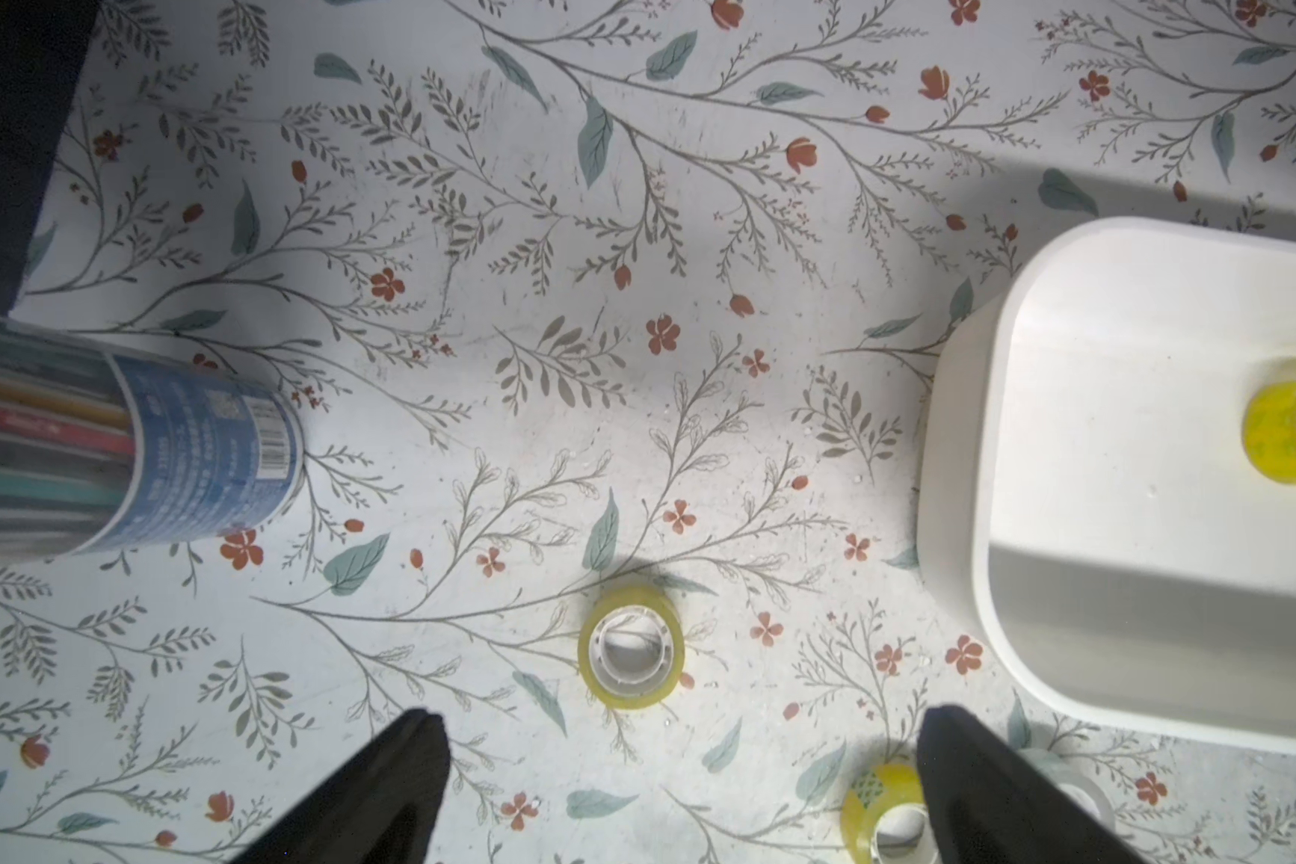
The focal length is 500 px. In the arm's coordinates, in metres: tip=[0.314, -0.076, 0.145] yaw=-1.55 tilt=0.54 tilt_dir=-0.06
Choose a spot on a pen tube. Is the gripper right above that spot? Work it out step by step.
Pen tube: pixel (193, 450)
Where the gripper would land: (662, 591)
Offset right in the image ~ -0.163 m
Offset up in the image ~ 0.055 m
Image right, in the arm's axes = (cos(yaw), sin(yaw)) = (cos(-1.55), sin(-1.55)) = (0.021, -1.000)
Image up, in the arm's axes = (-sin(yaw), cos(yaw)) = (1.000, 0.021)
Move = offset right * image right + offset up * image up = -0.163 * (0.021, -1.000) + 0.055 * (1.000, 0.021) = (0.052, 0.164) m
Target = tip + move = (0.314, -0.076) + (0.052, 0.164) = (0.366, 0.088) m
Distance to move = sqrt(0.052**2 + 0.164**2) = 0.172 m
Lined up (within 0.02 m)? 0.172 >= 0.02, so no
